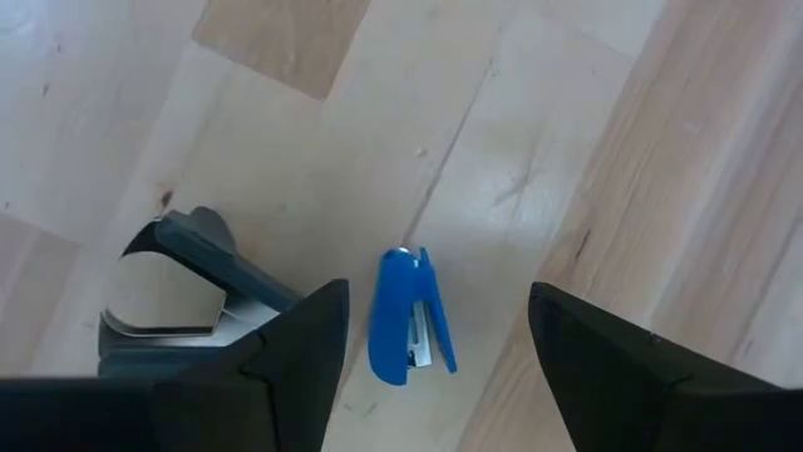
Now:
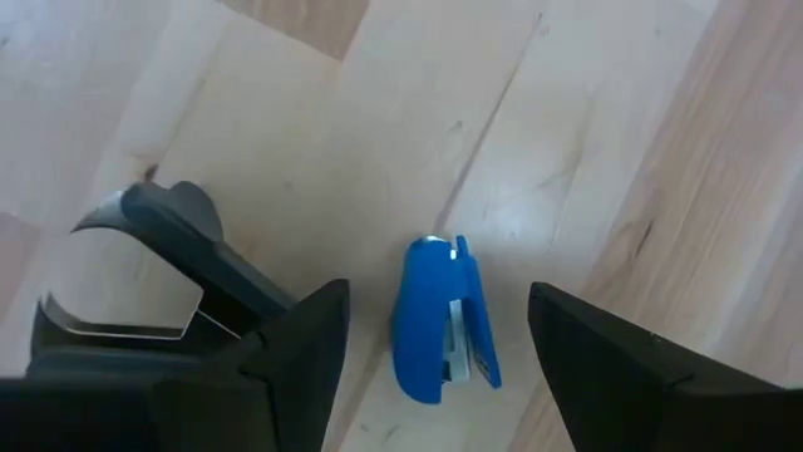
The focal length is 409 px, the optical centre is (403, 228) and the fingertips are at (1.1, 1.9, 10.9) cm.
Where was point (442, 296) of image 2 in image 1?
[407, 297]
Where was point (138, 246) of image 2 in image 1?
[173, 264]
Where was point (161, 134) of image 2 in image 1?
[175, 166]
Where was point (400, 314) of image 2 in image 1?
[375, 313]
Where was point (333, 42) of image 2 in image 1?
[316, 86]
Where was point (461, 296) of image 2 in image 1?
[422, 298]
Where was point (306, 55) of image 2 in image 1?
[294, 98]
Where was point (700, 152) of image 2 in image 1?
[629, 173]
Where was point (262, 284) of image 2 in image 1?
[273, 285]
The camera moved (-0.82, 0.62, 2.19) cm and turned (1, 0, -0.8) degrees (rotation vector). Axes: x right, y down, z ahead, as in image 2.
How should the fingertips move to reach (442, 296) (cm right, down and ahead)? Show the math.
In image 1: (407, 297)
Lens distortion: small
With the camera's turn undone = (407, 297) rotated by (-1, 0, 0.8) degrees = (406, 304)
Parallax in x = 406 − 442 = -36 px
Pixels from centre = 406 − 403 = 3 px
Depth = (focal length × move right − pixels from centre × move ahead) ÷ parallax = (409 × (-0.82) − 3 × 2.19) ÷ (-36) = (-335.38 − 6.57) ÷ (-36) = -341.95 ÷ (-36) = 9.5 cm
Right of the camera = (x − centre x) × depth ÷ focal length = (442 − 403) × 9.5 ÷ 409 = 0.9 cm
Down from the camera = (y − centre y) × depth ÷ focal length = (296 − 228) × 9.5 ÷ 409 = 1.6 cm
From the fingertips = (right, down, depth) − fingertips = (0.9, 1.6, 9.5) − (1.1, 1.9, 10.9) = (-0.2, -0.3, -1.4) cm
Between the fingers? yes
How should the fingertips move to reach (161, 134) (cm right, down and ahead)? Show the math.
In image 1: (175, 166)
Lens distortion: small
With the camera's turn undone = (175, 166) rotated by (-1, 0, 0.8) degrees = (176, 170)
Parallax in y = 170 − 134 = 36 px
Pixels from centre = 170 − 228 = -58 px
Depth = (focal length × move down − pixels from centre × move ahead) ÷ parallax = (409 × 0.62 − (-58) × 2.19) ÷ 36 = (253.58 − (-127.02)) ÷ 36 = 380.6 ÷ 36 = 10.6 cm
Right of the camera = (x − centre x) × depth ÷ focal length = (161 − 403) × 10.6 ÷ 409 = -6.3 cm
Down from the camera = (y − centre y) × depth ÷ focal length = (134 − 228) × 10.6 ÷ 409 = -2.4 cm
From the fingertips = (right, down, depth) − fingertips = (-6.3, -2.4, 10.6) − (1.1, 1.9, 10.9) = (-7.4, -4.3, -0.3) cm
Between the fingers? no
